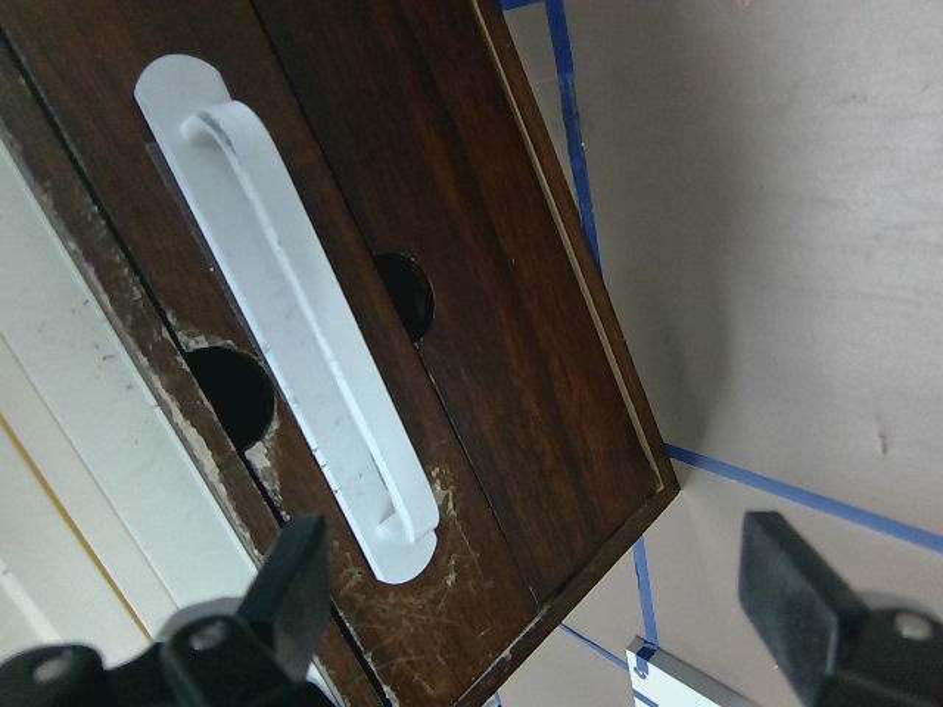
What lateral offset do the fingertips have to make up to be aligned with the white handle at <301, 368> (centimetres)? No need to be exact.
Answer: Left by 8 centimeters
Project the fingertip-to-white handle at <301, 368> vector onto the approach axis: how long is it (centimetres)? No need to be exact.
Answer: Roughly 8 centimeters
